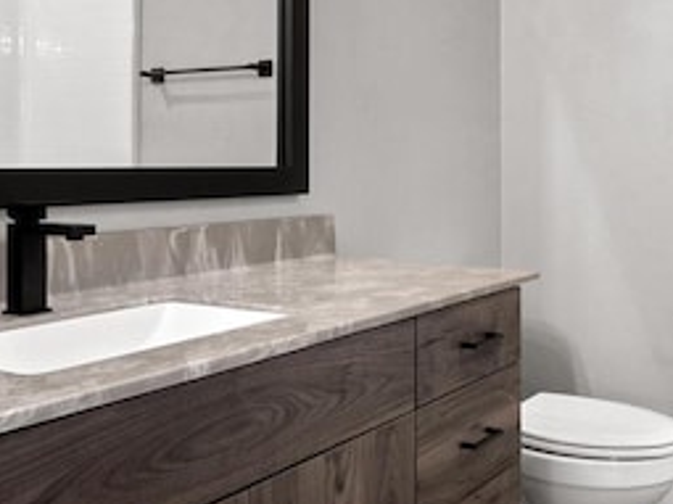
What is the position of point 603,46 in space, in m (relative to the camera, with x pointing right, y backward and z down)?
(0.82, -2.65, -0.64)

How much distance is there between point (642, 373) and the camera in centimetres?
265

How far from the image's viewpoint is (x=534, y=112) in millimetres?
2812

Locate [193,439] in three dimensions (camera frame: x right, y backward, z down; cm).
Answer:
(-16, -109, 21)

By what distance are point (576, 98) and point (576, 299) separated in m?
0.63

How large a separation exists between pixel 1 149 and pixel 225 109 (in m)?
0.49

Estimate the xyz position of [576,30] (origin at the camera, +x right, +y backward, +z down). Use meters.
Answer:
(0.76, -2.70, -0.70)

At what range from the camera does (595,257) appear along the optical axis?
2.72 meters

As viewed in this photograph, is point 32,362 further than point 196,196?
No

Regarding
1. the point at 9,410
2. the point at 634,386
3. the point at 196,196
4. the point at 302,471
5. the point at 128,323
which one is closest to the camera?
the point at 9,410

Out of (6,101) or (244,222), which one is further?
(244,222)

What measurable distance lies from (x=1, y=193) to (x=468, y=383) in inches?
33.3

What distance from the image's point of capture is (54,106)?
156cm

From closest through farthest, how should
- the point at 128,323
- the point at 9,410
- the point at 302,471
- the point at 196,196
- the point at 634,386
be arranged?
the point at 9,410
the point at 302,471
the point at 128,323
the point at 196,196
the point at 634,386

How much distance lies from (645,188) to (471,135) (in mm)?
556

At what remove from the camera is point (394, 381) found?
1.43 meters

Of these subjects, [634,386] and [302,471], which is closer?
[302,471]

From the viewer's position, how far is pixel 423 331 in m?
1.50

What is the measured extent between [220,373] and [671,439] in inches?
53.0

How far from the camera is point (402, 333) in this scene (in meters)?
1.45

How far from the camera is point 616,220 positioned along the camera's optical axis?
8.75ft

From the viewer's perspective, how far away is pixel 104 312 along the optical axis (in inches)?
57.3

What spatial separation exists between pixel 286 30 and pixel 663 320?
1435 millimetres
